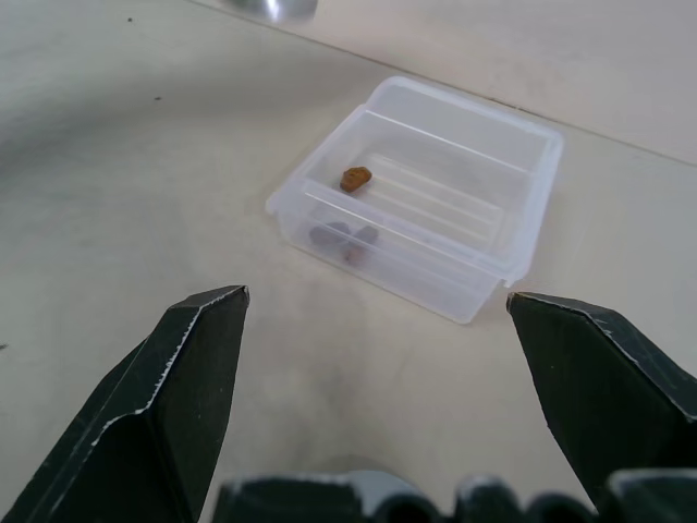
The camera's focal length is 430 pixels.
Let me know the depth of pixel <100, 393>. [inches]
approximately 2.4 in
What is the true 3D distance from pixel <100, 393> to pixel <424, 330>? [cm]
approximately 15.0 cm
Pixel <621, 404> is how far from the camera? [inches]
approximately 2.6 in
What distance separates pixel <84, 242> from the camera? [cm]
approximately 19.9 cm
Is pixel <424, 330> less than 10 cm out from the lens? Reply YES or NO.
NO
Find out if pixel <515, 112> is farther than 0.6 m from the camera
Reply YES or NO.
NO
